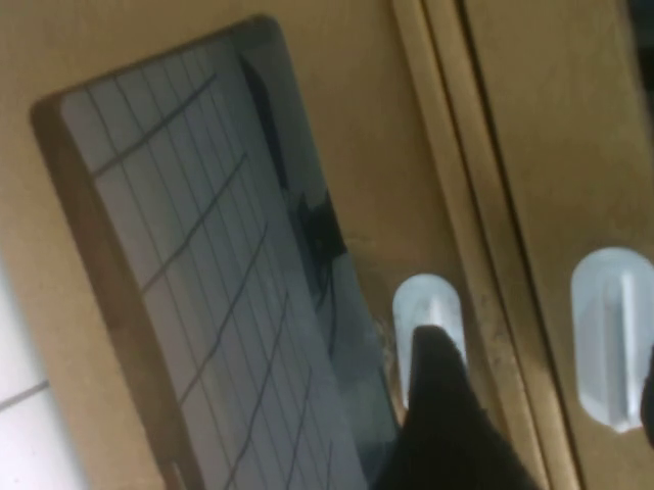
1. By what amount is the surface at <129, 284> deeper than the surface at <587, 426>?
Close to 33 mm.
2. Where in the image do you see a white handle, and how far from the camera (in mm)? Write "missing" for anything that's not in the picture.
<429, 296>, 143 mm
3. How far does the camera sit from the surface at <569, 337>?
I'd say 137 mm.
